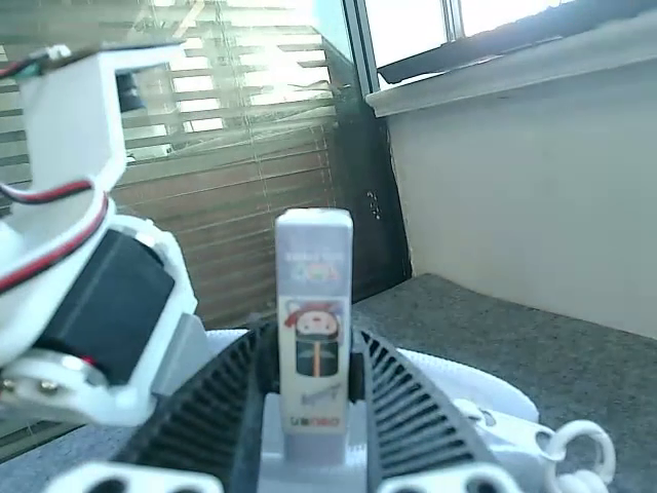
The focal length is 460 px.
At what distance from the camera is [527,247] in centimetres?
53.1

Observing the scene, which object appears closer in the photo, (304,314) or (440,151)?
(304,314)

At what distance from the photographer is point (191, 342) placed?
134 millimetres

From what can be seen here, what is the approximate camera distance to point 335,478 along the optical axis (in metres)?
0.113

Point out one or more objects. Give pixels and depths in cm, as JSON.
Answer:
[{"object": "small white stationery block", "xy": [315, 267], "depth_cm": 10.5}]

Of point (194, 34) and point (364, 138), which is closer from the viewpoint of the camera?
point (194, 34)

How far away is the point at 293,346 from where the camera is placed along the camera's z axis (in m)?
0.109

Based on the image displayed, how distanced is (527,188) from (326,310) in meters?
0.454

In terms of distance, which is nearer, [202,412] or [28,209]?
[202,412]

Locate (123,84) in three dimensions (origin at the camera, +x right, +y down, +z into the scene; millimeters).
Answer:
(-66, -49, 141)

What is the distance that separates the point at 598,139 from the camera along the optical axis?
420 millimetres

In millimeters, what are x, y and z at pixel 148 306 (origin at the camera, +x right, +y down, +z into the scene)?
(-49, 15, 118)

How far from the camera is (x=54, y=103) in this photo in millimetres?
130

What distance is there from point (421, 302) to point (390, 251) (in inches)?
4.64

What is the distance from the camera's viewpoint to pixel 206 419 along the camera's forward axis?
87mm

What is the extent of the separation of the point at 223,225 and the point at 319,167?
6.08 inches

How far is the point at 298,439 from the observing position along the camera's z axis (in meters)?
0.114

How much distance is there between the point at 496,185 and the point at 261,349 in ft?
1.584
